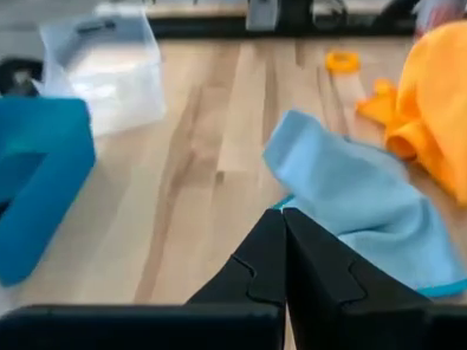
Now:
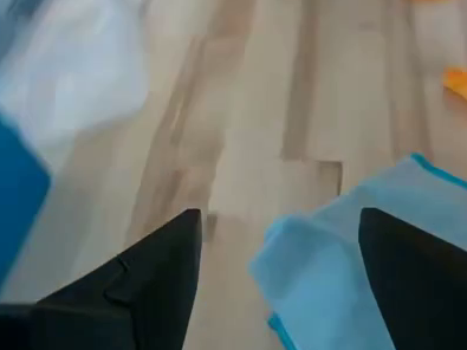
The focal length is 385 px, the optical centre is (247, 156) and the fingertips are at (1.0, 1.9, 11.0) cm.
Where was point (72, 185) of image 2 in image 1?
[111, 163]
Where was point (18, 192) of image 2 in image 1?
[81, 155]
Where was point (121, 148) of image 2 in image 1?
[148, 141]
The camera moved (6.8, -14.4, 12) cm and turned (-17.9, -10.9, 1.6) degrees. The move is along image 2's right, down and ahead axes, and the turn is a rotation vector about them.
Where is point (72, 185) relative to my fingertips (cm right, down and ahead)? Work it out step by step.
In image 1: (111, 163)
Lens distortion: small
Corrected for the turn = (111, 163) rotated by (17.9, 10.9, -1.6) degrees = (184, 44)
Parallax in y = 44 − 185 = -141 px
Pixels from centre = 44 − 156 = -112 px
Depth = (focal length × move down − pixels from centre × move ahead) / parallax = (385 × (-14.4) − (-112) × 12) / (-141) = (-5544 − (-1344)) / (-141) = -4200 / (-141) = 29.8 cm
Right of the camera ≈ -13.7 cm
Down from the camera ≈ 2.2 cm
From the fingertips = (right, down, depth) − fingertips = (-13.7, 2.2, 29.8) − (1.0, 1.9, 11.0) = (-14.7, 0.3, 18.8) cm
If I closed now, would that point be between the fingertips? no
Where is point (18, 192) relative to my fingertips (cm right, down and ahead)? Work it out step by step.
In image 1: (81, 155)
Lens distortion: small
Corrected for the turn = (81, 155) rotated by (17.9, 10.9, -1.6) degrees = (155, 38)
Parallax in y = 38 − 192 = -154 px
Pixels from centre = 38 − 156 = -118 px
Depth = (focal length × move down − pixels from centre × move ahead) / parallax = (385 × (-14.4) − (-118) × 12) / (-154) = (-5544 − (-1416)) / (-154) = -4128 / (-154) = 26.8 cm
Right of the camera ≈ -16.2 cm
Down from the camera ≈ 2.5 cm
From the fingertips = (right, down, depth) − fingertips = (-16.2, 2.5, 26.8) − (1.0, 1.9, 11.0) = (-17.2, 0.6, 15.8) cm
If I closed now, would that point be between the fingertips? no
